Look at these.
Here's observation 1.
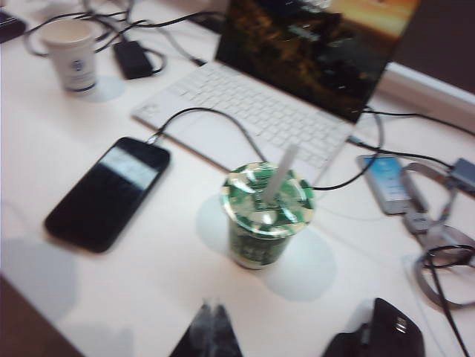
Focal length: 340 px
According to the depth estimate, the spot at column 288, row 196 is 13 inches from the camera.
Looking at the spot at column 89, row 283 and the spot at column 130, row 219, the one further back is the spot at column 130, row 219.
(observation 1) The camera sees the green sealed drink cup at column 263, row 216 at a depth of 12 inches.
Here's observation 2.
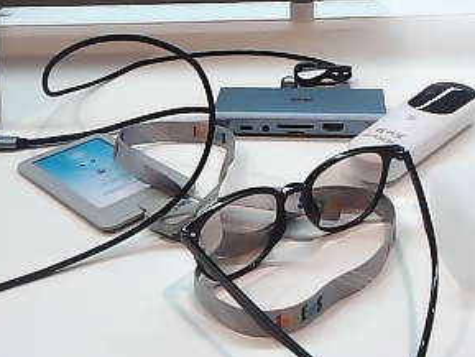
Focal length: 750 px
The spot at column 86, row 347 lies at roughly 13 inches from the camera.
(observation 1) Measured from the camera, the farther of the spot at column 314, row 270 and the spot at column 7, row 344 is the spot at column 314, row 270.
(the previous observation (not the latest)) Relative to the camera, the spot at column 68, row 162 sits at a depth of 18 inches.
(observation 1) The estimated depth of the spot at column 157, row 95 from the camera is 22 inches.
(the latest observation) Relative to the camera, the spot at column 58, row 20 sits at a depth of 30 inches.
